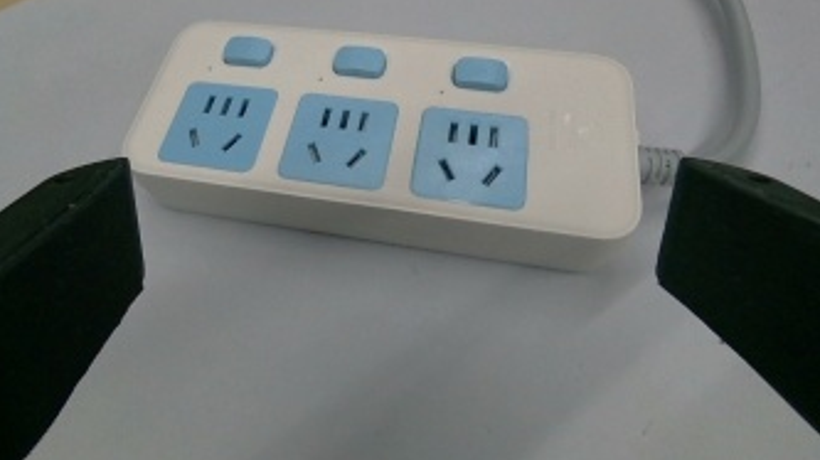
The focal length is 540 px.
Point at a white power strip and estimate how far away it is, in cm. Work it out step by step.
Position in the image: (392, 143)
Edge pixels: (138, 111), (639, 168)
Span in the image = √((639 − 138)² + (168 − 111)²) = 504 px
True span ≈ 16.8 cm
Depth = focal length × true span ÷ span in the image = 540 × 16.8 ÷ 504 = 18.0 cm
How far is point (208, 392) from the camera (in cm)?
16.6
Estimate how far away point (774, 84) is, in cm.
20.6
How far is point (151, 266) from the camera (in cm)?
19.0
